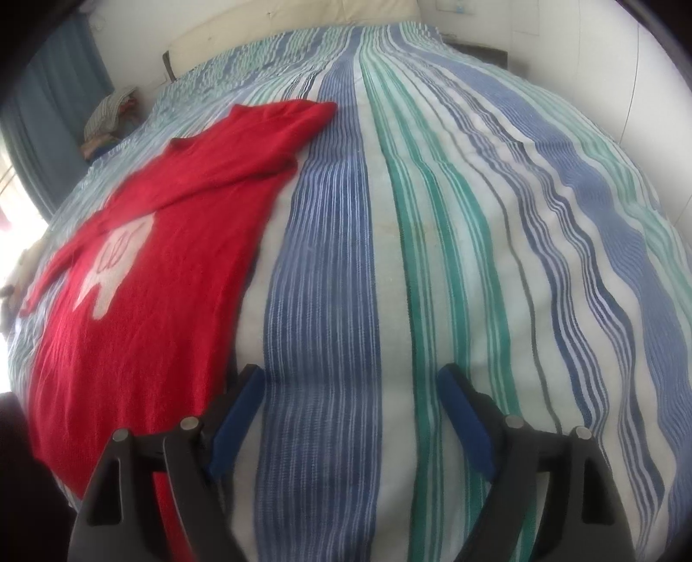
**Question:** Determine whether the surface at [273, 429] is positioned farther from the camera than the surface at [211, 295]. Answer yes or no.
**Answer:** no

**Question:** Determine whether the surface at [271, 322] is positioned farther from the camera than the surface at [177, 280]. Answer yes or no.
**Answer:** no

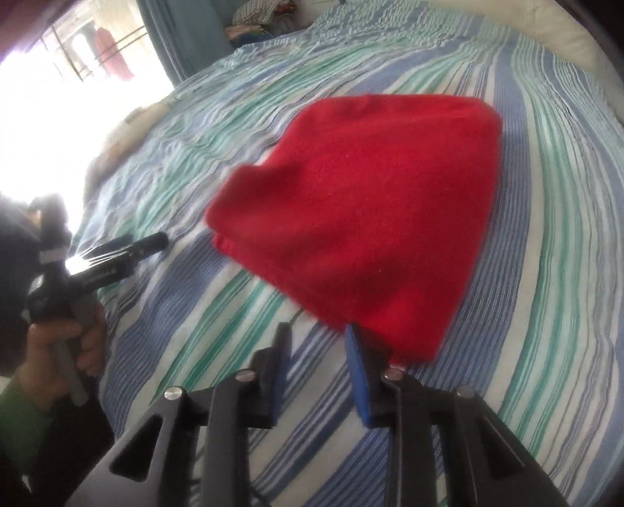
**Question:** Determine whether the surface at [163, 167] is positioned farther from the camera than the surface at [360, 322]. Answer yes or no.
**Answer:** yes

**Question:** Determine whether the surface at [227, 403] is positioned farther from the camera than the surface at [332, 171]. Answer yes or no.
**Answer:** no

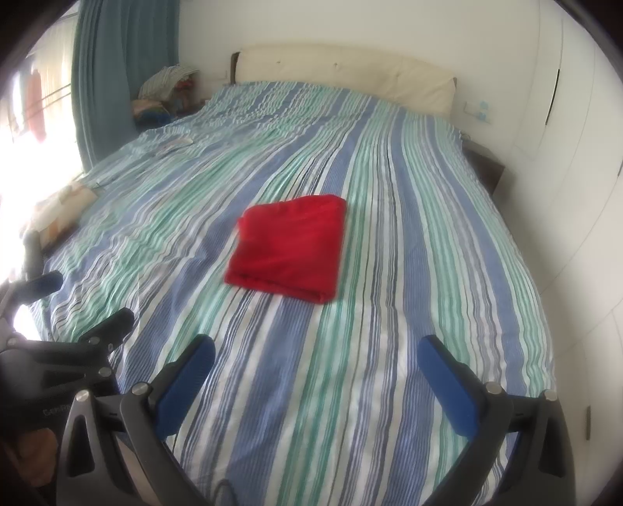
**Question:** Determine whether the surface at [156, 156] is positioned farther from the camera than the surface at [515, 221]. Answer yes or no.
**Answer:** no

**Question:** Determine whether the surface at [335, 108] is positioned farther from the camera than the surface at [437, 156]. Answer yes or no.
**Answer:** yes

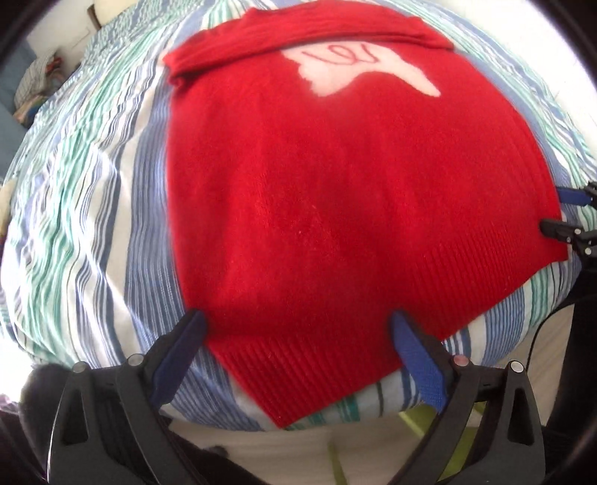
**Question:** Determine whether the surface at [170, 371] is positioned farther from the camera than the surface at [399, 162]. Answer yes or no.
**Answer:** no

